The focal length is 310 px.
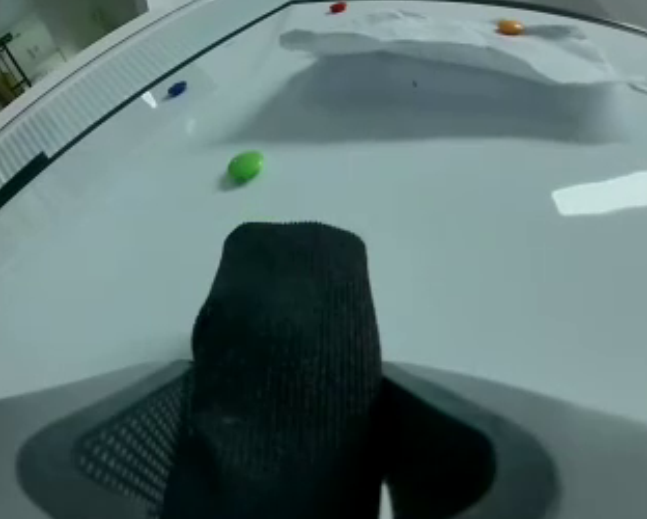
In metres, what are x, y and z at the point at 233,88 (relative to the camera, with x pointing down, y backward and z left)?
(-0.189, -0.304, 0.098)

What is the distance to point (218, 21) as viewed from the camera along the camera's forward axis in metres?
0.70

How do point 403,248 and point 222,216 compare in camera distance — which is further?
point 222,216

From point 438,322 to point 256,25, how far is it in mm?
542

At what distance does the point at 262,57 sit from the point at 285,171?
0.24m

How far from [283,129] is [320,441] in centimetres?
21.4

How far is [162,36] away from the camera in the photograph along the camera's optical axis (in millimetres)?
633

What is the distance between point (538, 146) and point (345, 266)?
0.494 feet

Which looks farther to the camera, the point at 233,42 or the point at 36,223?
the point at 233,42

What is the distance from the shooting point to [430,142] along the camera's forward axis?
0.19m

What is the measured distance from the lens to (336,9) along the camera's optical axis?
35.2 cm

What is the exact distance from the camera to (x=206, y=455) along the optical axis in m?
0.09

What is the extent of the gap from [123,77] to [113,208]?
0.61 metres

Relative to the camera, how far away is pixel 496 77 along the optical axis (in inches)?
8.25

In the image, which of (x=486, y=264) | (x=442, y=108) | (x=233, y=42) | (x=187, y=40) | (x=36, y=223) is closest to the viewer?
(x=486, y=264)

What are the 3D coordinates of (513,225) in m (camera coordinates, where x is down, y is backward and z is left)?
(-0.014, -0.141, -0.091)

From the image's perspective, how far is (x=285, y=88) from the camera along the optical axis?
27.6cm

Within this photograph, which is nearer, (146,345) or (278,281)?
(278,281)

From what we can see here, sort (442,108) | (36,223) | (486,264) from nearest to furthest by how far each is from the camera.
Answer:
(486,264) < (442,108) < (36,223)

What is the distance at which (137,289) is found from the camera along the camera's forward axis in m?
0.17

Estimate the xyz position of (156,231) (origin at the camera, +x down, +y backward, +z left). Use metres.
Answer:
(-0.017, -0.194, 0.113)

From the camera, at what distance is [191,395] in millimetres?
98

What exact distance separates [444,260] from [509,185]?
6.1cm
